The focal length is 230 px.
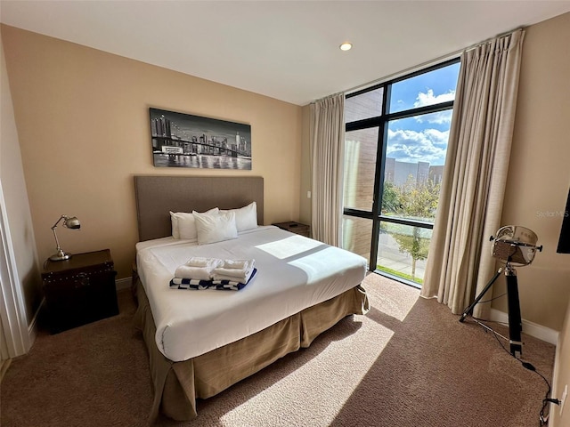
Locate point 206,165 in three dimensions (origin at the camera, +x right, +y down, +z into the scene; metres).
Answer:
(-1.06, -0.65, 3.07)

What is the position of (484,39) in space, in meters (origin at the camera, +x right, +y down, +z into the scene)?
(1.78, -1.56, 2.05)

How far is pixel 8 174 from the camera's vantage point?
179 cm

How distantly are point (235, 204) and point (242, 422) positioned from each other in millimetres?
2505

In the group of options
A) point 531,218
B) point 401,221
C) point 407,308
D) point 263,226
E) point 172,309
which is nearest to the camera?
point 172,309

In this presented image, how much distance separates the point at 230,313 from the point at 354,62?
8.96ft

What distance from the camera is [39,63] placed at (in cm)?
208

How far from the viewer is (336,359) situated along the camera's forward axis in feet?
5.79

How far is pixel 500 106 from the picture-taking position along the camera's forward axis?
78.8 inches

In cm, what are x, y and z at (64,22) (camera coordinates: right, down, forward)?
(-184, -160, 191)

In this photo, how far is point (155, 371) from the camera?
55.6 inches

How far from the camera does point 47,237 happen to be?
2285 millimetres

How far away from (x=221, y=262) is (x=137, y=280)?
110 cm

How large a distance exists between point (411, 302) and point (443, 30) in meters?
2.61

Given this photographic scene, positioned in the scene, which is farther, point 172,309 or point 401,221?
point 401,221

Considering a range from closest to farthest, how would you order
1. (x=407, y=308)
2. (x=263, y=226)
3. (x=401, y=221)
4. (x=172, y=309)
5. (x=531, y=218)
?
1. (x=172, y=309)
2. (x=531, y=218)
3. (x=407, y=308)
4. (x=401, y=221)
5. (x=263, y=226)

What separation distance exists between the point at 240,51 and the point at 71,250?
8.88 feet

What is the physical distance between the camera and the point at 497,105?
2029 millimetres

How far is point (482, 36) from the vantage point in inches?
78.9

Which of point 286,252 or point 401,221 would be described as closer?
point 286,252

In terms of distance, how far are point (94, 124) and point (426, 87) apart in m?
3.65

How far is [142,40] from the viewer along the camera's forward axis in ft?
7.04

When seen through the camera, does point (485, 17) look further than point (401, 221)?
No
